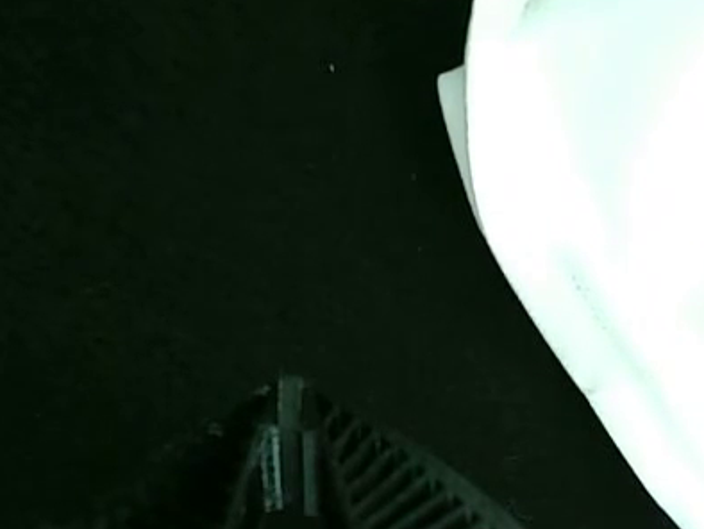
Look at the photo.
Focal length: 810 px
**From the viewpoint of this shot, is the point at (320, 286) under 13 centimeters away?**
no

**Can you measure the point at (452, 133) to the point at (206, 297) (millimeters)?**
65 millimeters

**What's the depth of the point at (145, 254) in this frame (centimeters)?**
17.7 centimeters

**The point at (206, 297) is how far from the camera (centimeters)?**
18.1 centimeters

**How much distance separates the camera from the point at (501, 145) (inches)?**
6.9 inches

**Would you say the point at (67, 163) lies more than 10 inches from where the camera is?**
no

